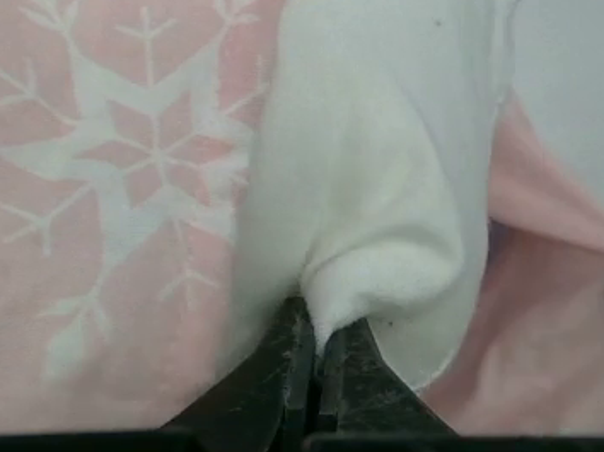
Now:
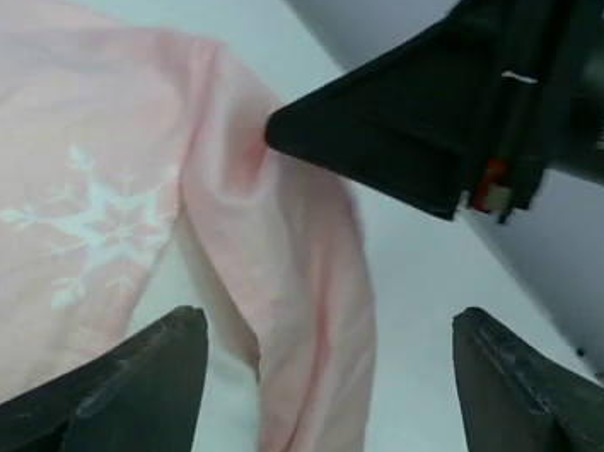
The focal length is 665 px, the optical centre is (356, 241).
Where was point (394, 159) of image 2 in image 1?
moved
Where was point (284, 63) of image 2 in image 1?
out of view
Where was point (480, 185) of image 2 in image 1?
moved
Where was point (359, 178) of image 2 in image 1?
moved
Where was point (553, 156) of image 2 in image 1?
moved
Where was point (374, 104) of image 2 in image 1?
moved
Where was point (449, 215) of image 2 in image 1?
moved
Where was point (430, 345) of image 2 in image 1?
out of view
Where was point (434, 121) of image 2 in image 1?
moved
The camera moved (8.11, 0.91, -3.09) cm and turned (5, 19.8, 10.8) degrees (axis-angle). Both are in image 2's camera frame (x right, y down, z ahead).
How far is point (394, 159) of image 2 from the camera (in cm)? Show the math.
Same point in image 1: it moved, so can't triangulate
Depth by eye ≈ 22.1 cm
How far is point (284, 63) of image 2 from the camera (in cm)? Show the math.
Same point in image 1: out of view, so can't triangulate
Depth by eye ≈ 61.2 cm
